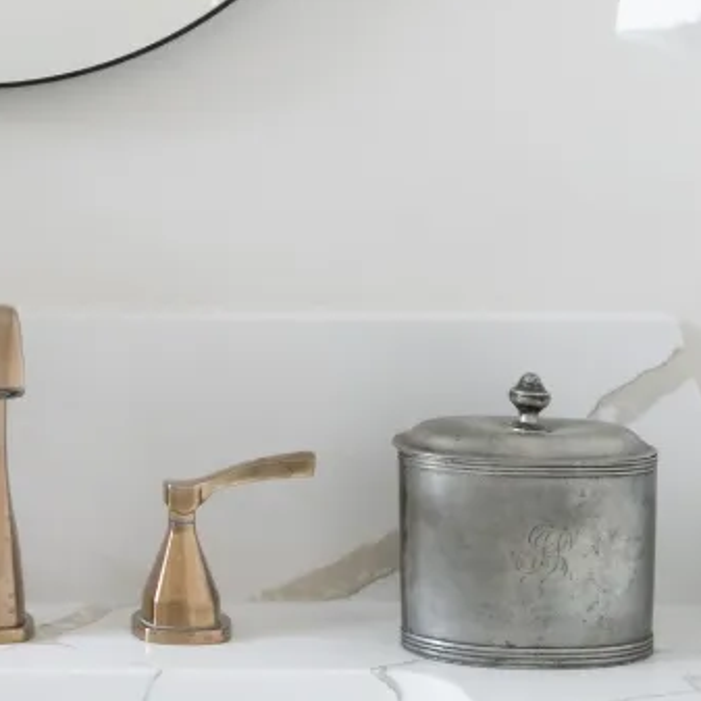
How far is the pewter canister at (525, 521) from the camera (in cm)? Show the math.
Edges: (525, 373), (525, 668)
Physical size: about 15.4 cm
Size in the image = 668 - 373 = 295 px
Focal length: about 2120 px
Distance = focal length * physical size / size in the image = 2120 * 15.4 / 295 = 110.7 cm
